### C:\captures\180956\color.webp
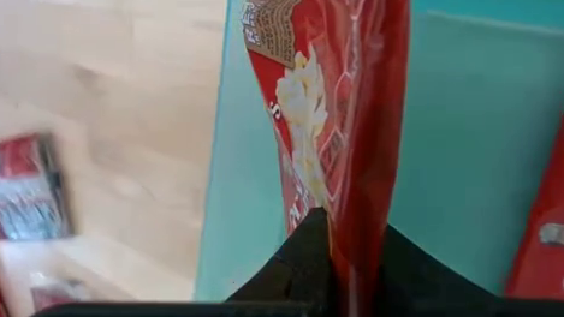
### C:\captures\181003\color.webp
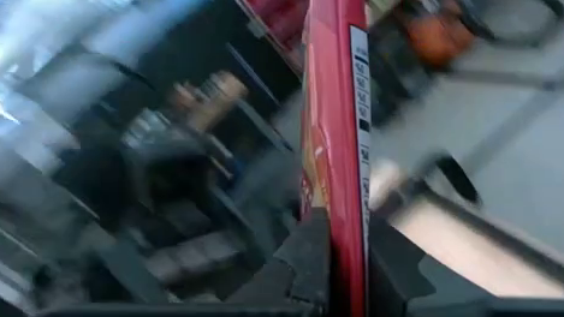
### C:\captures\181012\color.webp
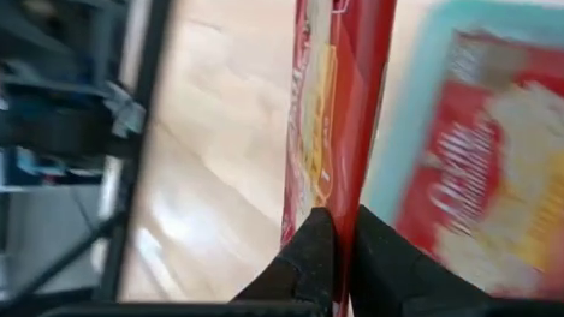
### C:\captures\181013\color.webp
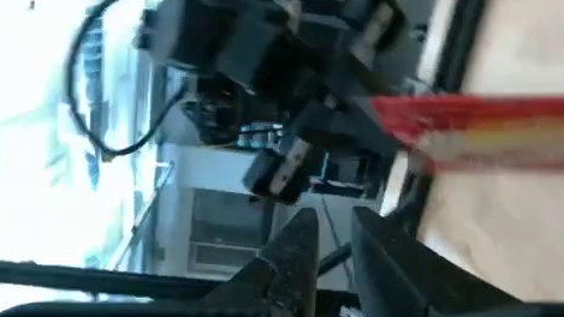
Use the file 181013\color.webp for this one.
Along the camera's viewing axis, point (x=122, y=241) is 468.5 cm out.
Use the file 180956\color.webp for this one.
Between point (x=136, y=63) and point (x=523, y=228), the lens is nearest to point (x=523, y=228).
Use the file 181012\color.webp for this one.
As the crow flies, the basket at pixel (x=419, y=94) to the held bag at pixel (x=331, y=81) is 14.4 cm.
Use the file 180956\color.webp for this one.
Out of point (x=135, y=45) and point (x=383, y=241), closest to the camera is point (x=383, y=241).
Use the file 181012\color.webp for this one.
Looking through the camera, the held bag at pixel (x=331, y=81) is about 10.6 cm away.
